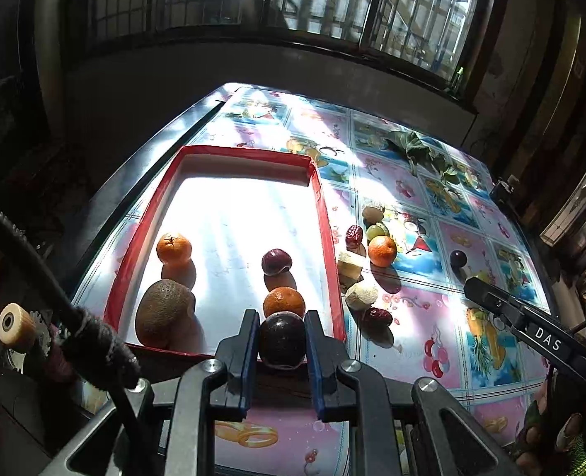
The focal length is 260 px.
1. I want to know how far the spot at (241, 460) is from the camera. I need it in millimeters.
137 millimeters
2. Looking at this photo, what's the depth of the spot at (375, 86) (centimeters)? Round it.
115 centimeters
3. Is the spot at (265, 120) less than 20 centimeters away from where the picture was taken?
no
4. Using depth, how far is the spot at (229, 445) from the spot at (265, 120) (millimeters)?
552 millimeters
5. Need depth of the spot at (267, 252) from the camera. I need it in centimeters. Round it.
25 centimeters
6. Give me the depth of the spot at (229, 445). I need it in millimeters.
143 millimeters
